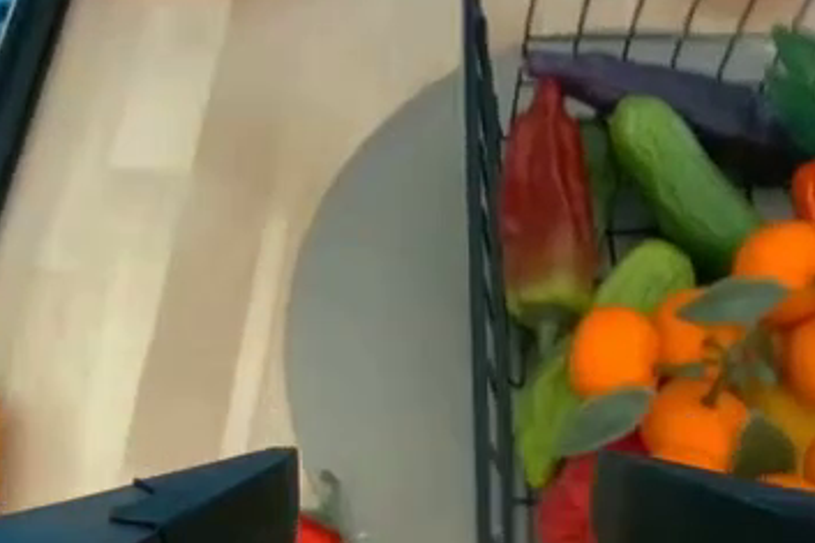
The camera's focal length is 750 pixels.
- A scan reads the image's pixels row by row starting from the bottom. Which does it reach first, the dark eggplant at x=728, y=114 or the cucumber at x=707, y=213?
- the cucumber
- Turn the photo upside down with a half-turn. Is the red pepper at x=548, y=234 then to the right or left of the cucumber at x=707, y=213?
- right
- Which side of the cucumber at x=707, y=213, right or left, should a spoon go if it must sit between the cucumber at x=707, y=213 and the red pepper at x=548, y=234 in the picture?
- left
